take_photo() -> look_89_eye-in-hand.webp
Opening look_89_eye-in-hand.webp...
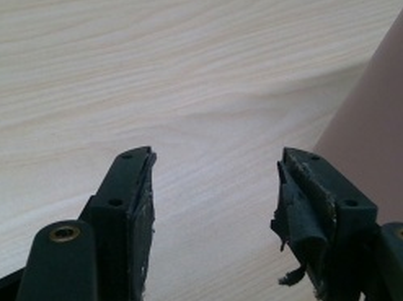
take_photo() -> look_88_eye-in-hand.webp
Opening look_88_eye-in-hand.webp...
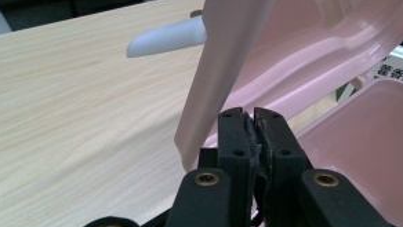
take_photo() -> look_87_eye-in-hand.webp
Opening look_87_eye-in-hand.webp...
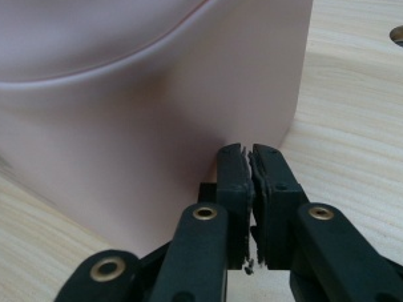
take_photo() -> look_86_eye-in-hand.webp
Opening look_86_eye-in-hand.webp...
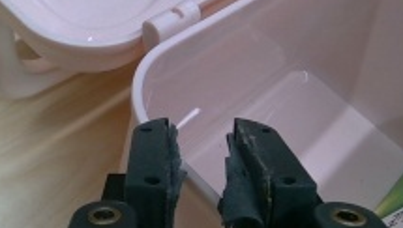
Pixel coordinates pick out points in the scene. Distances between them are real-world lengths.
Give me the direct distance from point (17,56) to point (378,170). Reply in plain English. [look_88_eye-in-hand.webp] Somewhere around 17.6 inches.
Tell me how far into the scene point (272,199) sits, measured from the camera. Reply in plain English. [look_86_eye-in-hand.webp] Estimated at 3.1 inches.
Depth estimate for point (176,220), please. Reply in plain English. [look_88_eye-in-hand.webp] Depth: 2.3 inches.
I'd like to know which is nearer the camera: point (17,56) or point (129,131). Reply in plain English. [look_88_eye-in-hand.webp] Point (129,131) is closer to the camera.
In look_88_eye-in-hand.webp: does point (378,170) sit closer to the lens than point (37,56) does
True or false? true
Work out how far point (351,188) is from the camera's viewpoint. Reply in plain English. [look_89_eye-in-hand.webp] Approximately 3.3 inches.
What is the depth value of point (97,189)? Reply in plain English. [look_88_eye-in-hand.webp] Close to 11.2 inches.
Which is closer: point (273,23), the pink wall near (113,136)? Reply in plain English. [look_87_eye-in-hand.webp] Should be the pink wall near (113,136).
